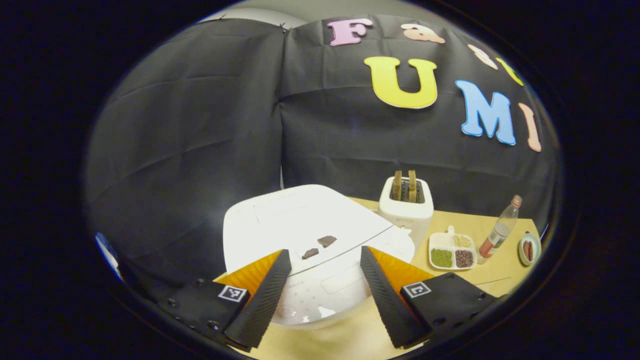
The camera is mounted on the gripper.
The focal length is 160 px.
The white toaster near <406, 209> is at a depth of 12 inches.
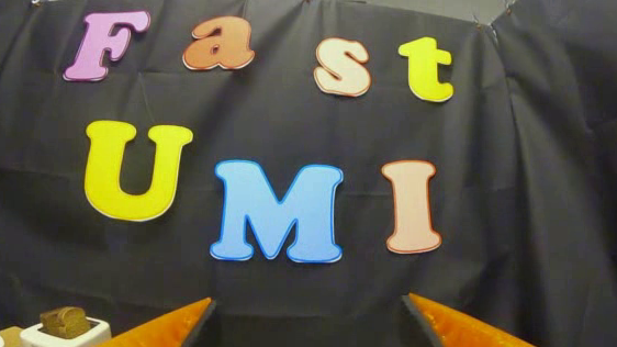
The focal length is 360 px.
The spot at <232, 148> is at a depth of 40 inches.
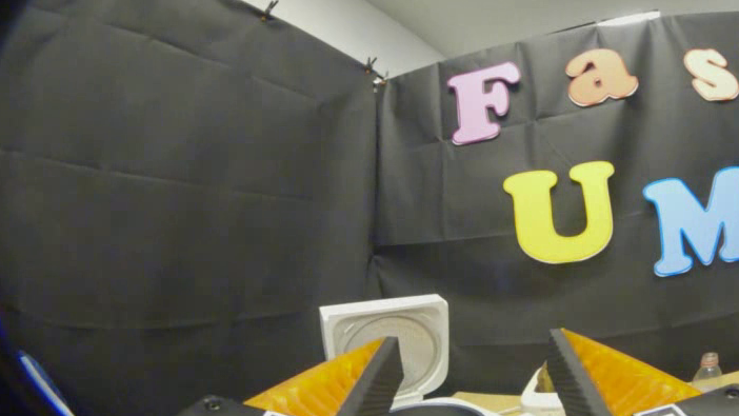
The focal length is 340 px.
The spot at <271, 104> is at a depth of 42 inches.
